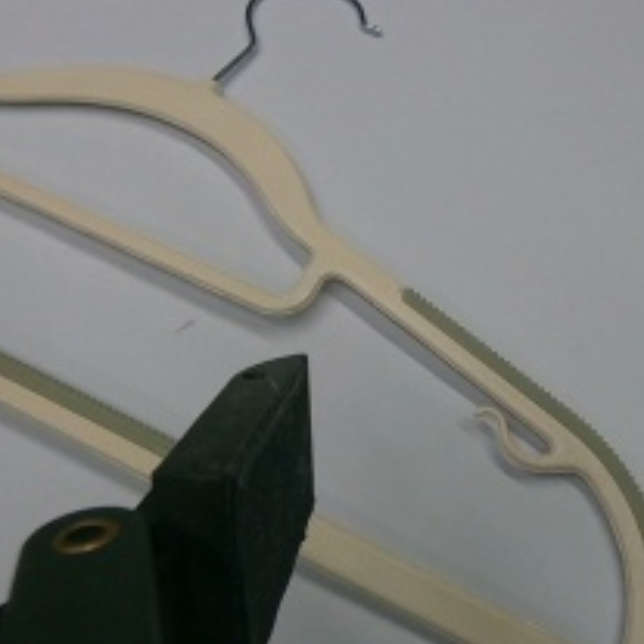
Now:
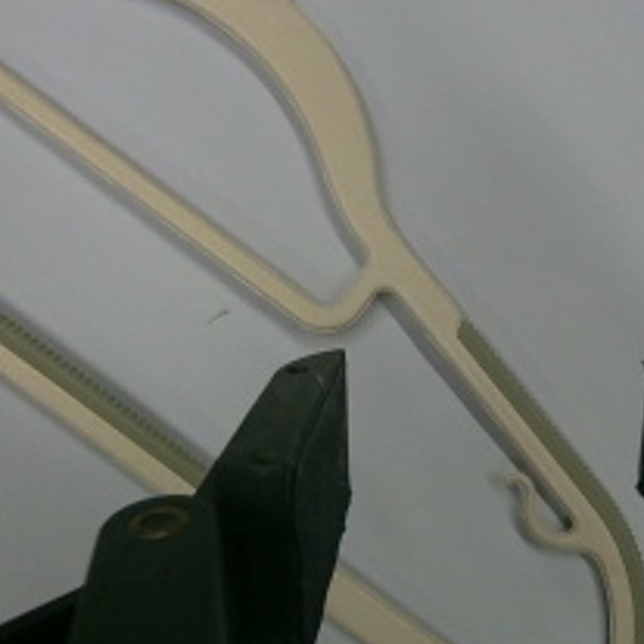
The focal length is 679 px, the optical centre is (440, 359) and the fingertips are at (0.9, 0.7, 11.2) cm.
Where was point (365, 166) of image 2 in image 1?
[298, 191]
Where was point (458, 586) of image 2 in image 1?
[451, 527]
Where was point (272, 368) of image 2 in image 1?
[230, 372]
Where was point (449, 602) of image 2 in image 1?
[445, 544]
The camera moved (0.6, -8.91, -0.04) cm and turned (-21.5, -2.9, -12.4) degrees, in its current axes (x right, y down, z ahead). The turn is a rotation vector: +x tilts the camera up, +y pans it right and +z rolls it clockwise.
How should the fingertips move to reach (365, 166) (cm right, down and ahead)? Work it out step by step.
Same point in image 1: (298, 191)
Lens distortion: small
Corrected for the turn = (298, 191) rotated by (21.5, 2.9, 12.4) degrees = (387, -149)
Shift in y = -149 - 166 = -315 px
Pixels from centre = -149 - 359 = -508 px
Depth = (focal length * move down - pixels from centre * move ahead) / shift = (679 * (-8.91) - (-508) * (-0.04)) / (-315) = (-6049.89 - 20.32) / (-315) = -6070.21 / (-315) = 19.3 cm
Right of the camera = (x - centre x) * depth / focal length = (365 - 440) * 19.3 / 679 = -2.1 cm
Down from the camera = (y - centre y) * depth / focal length = (166 - 359) * 19.3 / 679 = -5.5 cm
From the fingertips = (right, down, depth) - fingertips = (-2.1, -5.5, 19.3) - (0.9, 0.7, 11.2) = (-3.0, -6.2, 8.1) cm
Between the fingers? no
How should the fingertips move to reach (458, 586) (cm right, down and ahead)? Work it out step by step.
Same point in image 1: (451, 527)
Lens distortion: small
Corrected for the turn = (451, 527) rotated by (21.5, 2.9, 12.4) degrees = (477, 273)
Shift in y = 273 - 586 = -313 px
Pixels from centre = 273 - 359 = -86 px
Depth = (focal length * move down - pixels from centre * move ahead) / shift = (679 * (-8.91) - (-86) * (-0.04)) / (-313) = (-6049.89 - 3.44) / (-313) = -6053.33 / (-313) = 19.3 cm
Right of the camera = (x - centre x) * depth / focal length = (458 - 440) * 19.3 / 679 = 0.5 cm
Down from the camera = (y - centre y) * depth / focal length = (586 - 359) * 19.3 / 679 = 6.5 cm
From the fingertips = (right, down, depth) - fingertips = (0.5, 6.5, 19.3) - (0.9, 0.7, 11.2) = (-0.4, 5.8, 8.1) cm
Between the fingers? no
